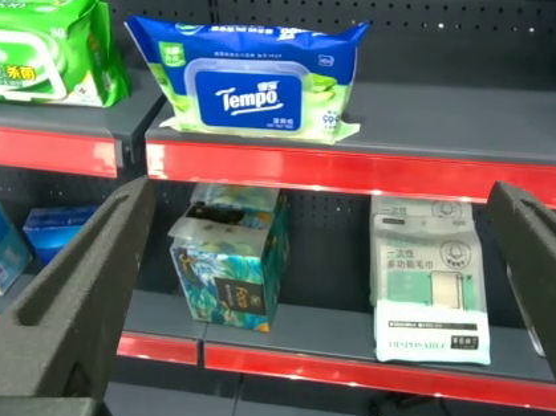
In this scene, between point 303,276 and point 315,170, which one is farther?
point 303,276

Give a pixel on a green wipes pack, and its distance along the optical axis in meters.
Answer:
[7,41], 0.427 meters

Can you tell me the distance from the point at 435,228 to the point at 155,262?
495mm

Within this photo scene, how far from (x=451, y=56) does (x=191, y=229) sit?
1.365 ft

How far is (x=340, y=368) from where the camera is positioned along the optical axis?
66.0cm

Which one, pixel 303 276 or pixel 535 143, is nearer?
pixel 535 143

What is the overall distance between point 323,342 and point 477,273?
0.870 feet

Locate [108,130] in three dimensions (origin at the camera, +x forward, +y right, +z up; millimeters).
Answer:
(440, -166, 76)

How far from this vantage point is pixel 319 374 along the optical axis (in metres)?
0.670

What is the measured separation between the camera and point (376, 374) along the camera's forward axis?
2.155ft

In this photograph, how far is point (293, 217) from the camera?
2.731 ft

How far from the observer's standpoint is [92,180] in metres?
0.819

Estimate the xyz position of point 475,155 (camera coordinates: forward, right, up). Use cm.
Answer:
(40.2, 18.5, 4.9)

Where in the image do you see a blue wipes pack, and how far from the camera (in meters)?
[246, 81], 0.383 meters

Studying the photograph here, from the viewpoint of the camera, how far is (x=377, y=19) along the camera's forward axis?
0.609 metres

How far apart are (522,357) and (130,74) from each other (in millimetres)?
698

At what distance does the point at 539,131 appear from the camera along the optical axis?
1.410 ft

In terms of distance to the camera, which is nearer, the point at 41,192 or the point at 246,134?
the point at 246,134

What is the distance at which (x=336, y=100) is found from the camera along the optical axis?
392 millimetres
